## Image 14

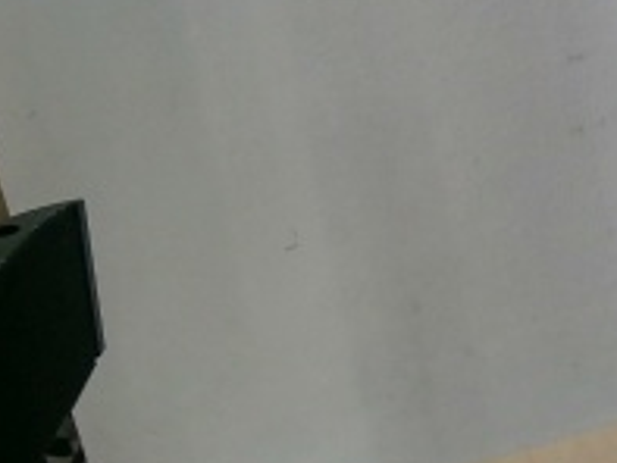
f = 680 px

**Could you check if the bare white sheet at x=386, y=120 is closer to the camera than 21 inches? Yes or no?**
Yes.

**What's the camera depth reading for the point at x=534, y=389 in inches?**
About 10.4 inches.

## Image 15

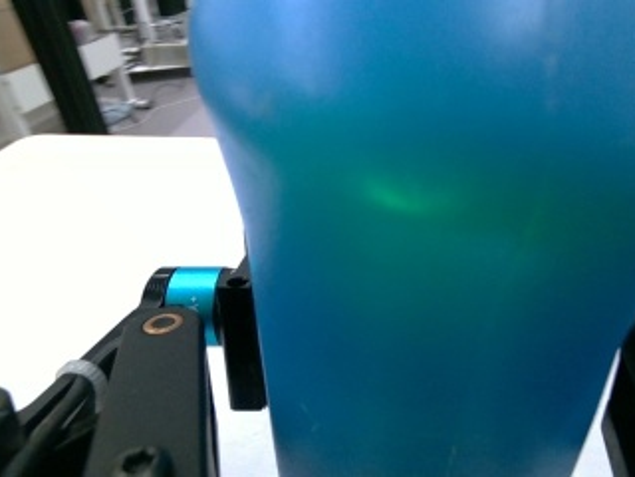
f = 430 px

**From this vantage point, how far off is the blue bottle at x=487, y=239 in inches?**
About 1.8 inches.

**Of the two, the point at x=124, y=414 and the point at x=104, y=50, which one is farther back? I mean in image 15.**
The point at x=104, y=50.

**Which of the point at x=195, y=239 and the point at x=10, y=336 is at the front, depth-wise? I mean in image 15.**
The point at x=10, y=336.

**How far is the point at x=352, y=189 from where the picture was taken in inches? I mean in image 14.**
About 10.1 inches.

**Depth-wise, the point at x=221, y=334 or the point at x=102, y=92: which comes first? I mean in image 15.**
The point at x=221, y=334.

